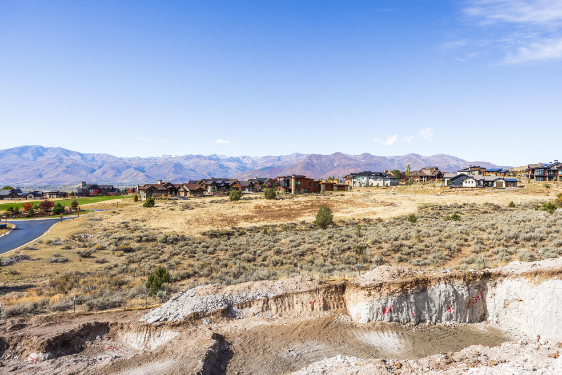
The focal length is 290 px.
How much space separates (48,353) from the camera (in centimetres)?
1433

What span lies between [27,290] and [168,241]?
18466 millimetres

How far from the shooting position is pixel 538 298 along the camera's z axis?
14.3 m

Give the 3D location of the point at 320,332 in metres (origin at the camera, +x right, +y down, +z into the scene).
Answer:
(2.17, 7.93, 15.67)

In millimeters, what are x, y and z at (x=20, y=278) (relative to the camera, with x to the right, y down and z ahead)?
(-24394, 8544, 27282)

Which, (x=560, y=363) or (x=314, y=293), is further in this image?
(x=314, y=293)

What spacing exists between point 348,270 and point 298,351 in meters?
11.4

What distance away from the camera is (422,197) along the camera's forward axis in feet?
245

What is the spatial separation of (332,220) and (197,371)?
39.4 meters

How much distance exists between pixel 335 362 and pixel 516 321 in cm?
1046

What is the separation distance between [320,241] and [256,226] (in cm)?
1736

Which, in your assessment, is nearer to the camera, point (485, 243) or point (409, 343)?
point (409, 343)

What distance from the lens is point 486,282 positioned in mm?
16193

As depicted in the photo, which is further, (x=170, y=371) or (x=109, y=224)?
(x=109, y=224)

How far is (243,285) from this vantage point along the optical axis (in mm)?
18716

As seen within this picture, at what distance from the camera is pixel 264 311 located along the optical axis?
17297 mm

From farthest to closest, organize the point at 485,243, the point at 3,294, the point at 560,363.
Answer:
the point at 485,243
the point at 3,294
the point at 560,363

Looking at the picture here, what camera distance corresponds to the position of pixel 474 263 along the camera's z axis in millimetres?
23360

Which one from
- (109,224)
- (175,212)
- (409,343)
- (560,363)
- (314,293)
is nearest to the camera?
(560,363)

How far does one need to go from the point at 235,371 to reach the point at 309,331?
4.60m

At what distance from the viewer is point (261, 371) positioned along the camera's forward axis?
1298 centimetres

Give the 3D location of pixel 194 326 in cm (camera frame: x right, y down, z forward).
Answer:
(-482, 777, 1615)

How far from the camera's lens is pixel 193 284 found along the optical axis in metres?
22.6
